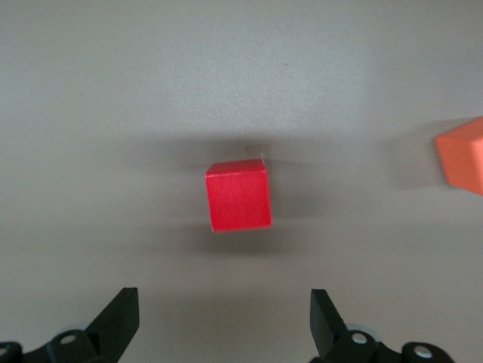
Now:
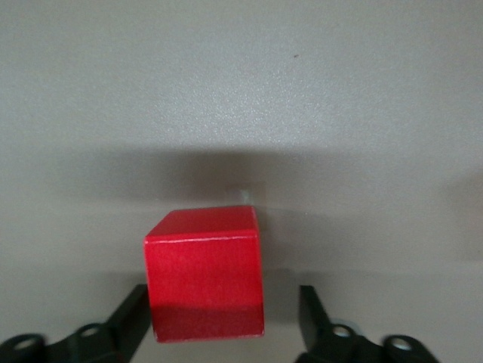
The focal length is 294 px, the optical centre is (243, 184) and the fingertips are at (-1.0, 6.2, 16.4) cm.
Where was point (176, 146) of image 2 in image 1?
[214, 123]
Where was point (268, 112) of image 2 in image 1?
[270, 100]
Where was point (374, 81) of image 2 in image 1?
[336, 77]
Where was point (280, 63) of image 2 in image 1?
[276, 69]
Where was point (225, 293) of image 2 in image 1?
[249, 202]
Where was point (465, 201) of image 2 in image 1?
[397, 151]
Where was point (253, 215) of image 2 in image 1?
[263, 162]
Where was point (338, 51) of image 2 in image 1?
[313, 59]
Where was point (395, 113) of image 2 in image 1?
[350, 97]
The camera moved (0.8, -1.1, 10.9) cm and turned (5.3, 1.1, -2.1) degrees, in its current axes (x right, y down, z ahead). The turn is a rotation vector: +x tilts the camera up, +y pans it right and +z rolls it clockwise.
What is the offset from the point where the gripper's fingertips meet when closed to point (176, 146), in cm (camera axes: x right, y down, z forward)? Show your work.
Same point in image 1: (214, 123)
Lens distortion: small
With the camera's turn undone = (214, 123) rotated by (-5.3, -1.1, 2.1) degrees = (210, 150)
Shift in x = 210 - 176 = 34 px
Pixels from centre = 210 - 243 = -33 px
Depth = (focal length × move right - pixels from centre × move ahead) / shift = (294 × 0.8 - (-33) × 10.9) / 34 = (235.2 - (-359.7)) / 34 = 594.9 / 34 = 17.5 cm
Right of the camera = (x - centre x) × depth / focal length = (176 - 243) × 17.5 / 294 = -4.0 cm
Down from the camera = (y - centre y) × depth / focal length = (146 - 184) × 17.5 / 294 = -2.3 cm
Offset = (right, down, depth) - fingertips = (-4.0, -2.3, 17.5) - (-1.0, 6.2, 16.4) = (-3.0, -8.5, 1.1) cm
Would the fingertips close on that exact spot? no
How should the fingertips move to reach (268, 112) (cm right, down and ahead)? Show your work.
Same point in image 1: (270, 100)
Lens distortion: small, but the point shifts too little to triangulate reliably
Depth by eye ≈ 16.7 cm
Right of the camera = (x - centre x) × depth / focal length = (268 - 243) × 16.7 / 294 = 1.4 cm
Down from the camera = (y - centre y) × depth / focal length = (112 - 184) × 16.7 / 294 = -4.1 cm
Offset = (right, down, depth) - fingertips = (1.4, -4.1, 16.7) - (-1.0, 6.2, 16.4) = (2.4, -10.3, 0.3) cm
Would the fingertips close on that exact spot? no
